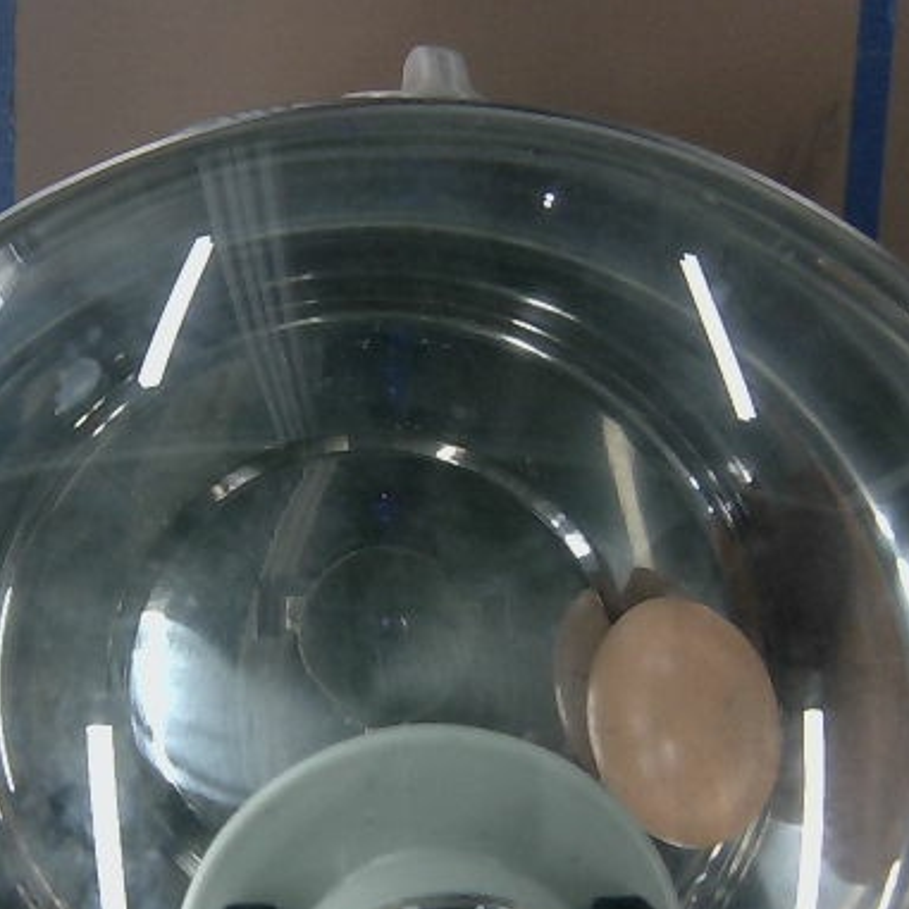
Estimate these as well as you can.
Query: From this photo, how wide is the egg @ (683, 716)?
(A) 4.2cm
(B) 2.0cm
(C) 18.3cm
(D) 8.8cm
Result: (A) 4.2cm
